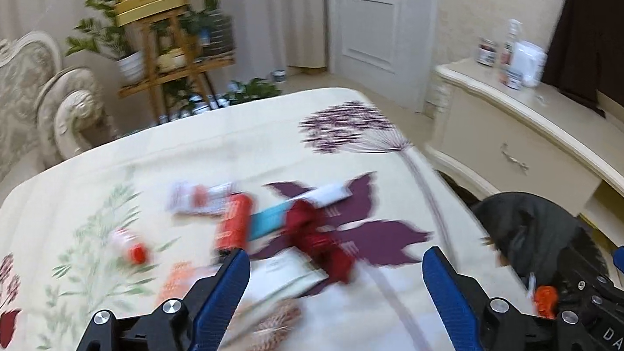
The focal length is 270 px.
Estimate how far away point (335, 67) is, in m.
2.032
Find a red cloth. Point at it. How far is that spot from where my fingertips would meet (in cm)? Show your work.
Where the fingertips would meet: at (337, 252), depth ≈ 13.1 cm
Red cloth: at (303, 218), depth ≈ 18.6 cm
Forward = object depth - fingertip depth = 18.6 - 13.1 = 5.5 cm
Right of the fingertips ≈ -2.3 cm
Down from the fingertips ≈ -0.9 cm
Straight-line distance = √(forward² + right² + down²) = √(5.5² + (-2.3)² + (-0.9)²) = 6.0 cm
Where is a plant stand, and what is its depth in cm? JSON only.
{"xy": [191, 70], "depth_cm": 96.7}
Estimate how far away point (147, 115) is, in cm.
128.0
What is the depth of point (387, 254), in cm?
19.2
